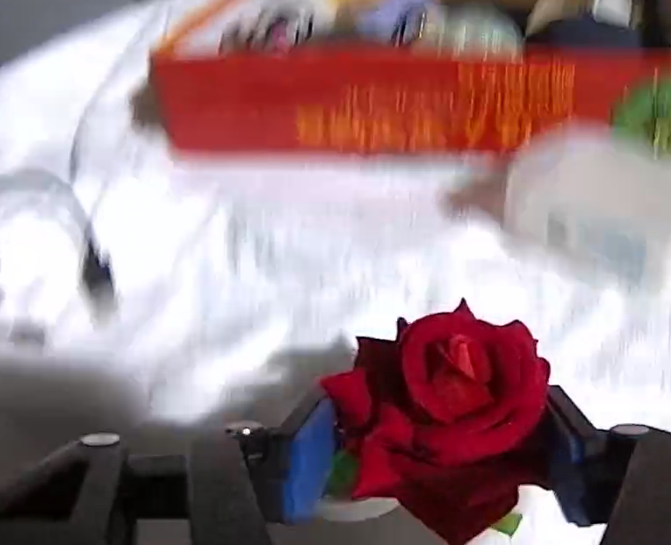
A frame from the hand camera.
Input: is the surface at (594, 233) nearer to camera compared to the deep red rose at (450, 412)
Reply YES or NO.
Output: NO
